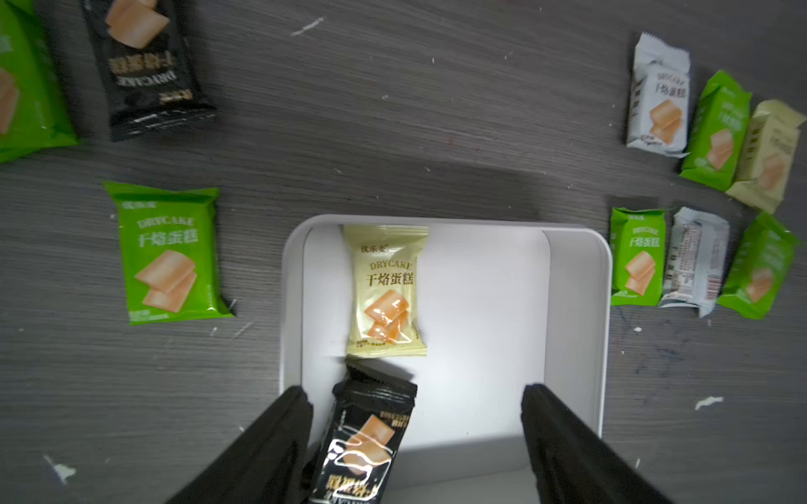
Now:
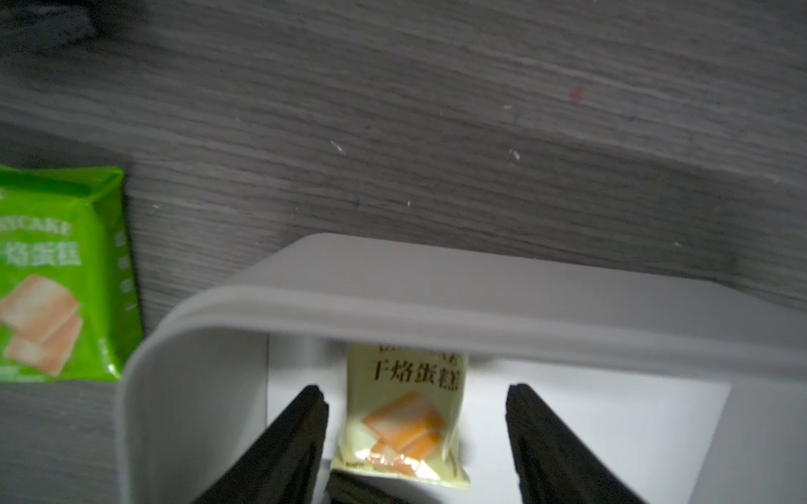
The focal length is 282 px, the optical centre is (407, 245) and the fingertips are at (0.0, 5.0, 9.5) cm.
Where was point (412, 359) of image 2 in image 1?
[388, 272]
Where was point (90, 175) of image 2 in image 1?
[203, 191]
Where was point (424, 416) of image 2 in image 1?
[398, 303]
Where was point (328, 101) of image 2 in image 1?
[332, 148]
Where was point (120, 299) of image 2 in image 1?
[214, 264]
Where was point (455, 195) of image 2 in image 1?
[401, 191]
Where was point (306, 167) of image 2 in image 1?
[321, 182]
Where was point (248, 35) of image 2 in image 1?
[289, 119]
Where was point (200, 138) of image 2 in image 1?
[262, 170]
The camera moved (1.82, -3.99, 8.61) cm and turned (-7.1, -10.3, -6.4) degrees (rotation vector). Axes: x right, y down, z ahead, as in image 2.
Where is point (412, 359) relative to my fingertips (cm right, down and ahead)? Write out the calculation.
Match in image 1: (388, 272)
Lens distortion: small
Corrected for the turn = (388, 272) rotated by (7.1, 10.3, 6.4) degrees = (438, 238)
Shift in y = 238 − 359 = -121 px
Pixels from centre = 238 − 245 = -7 px
Depth = (focal length × move down − pixels from centre × move ahead) / shift = (282 × (-3.99) − (-7) × 8.61) / (-121) = (-1125.18 − (-60.27)) / (-121) = -1064.91 / (-121) = 8.8 cm
Right of the camera ≈ 0.2 cm
Down from the camera ≈ 3.4 cm
From the fingertips = (right, down, depth) − fingertips = (0.2, 3.4, 8.8) − (0.0, 5.0, 9.5) = (0.2, -1.6, -0.7) cm
Between the fingers? maybe
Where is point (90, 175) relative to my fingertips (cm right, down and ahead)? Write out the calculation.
Match in image 1: (203, 191)
Lens distortion: small
Corrected for the turn = (203, 191) rotated by (7.1, 10.3, 6.4) degrees = (275, 143)
Shift in x = 275 − 90 = 185 px
Pixels from centre = 275 − 407 = -132 px
Depth = (focal length × move right − pixels from centre × move ahead) / shift = (282 × 1.82 − (-132) × 8.61) / 185 = (513.24 − (-1136.52)) / 185 = 1649.76 / 185 = 8.9 cm
Right of the camera = (x − centre x) × depth / focal length = (90 − 407) × 8.9 / 282 = -10.0 cm
Down from the camera = (y − centre y) × depth / focal length = (175 − 245) × 8.9 / 282 = -2.2 cm
From the fingertips = (right, down, depth) − fingertips = (-10.0, -2.2, 8.9) − (0.0, 5.0, 9.5) = (-10.0, -7.2, -0.6) cm
Between the fingers? no
